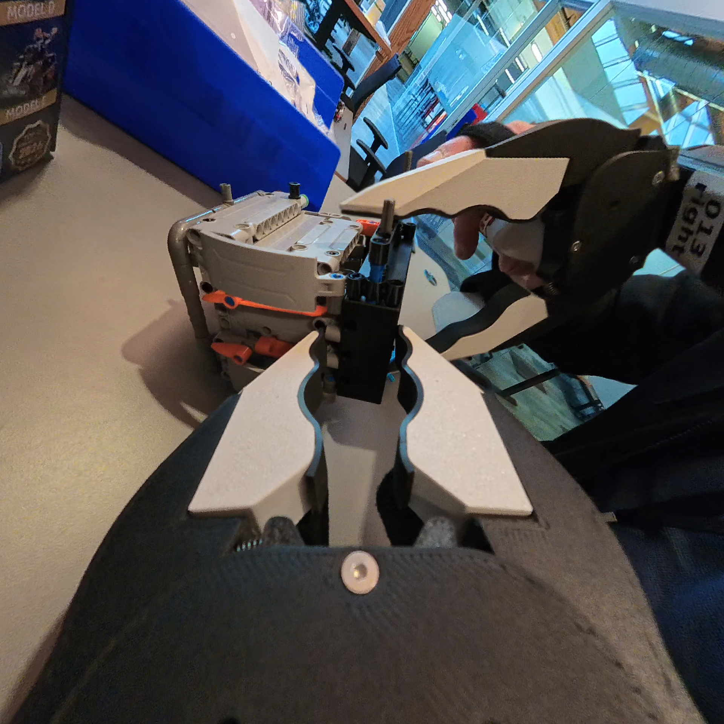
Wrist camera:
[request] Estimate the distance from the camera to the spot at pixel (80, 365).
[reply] About 15 cm.
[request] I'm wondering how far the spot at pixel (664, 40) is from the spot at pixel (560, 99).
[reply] About 83 cm.
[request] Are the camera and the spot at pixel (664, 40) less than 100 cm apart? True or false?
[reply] False.
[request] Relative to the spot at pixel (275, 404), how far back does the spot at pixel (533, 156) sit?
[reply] About 4 cm.
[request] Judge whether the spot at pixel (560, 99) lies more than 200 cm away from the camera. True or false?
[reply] True.
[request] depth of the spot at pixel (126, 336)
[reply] About 17 cm.
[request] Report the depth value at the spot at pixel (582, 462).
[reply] About 33 cm.
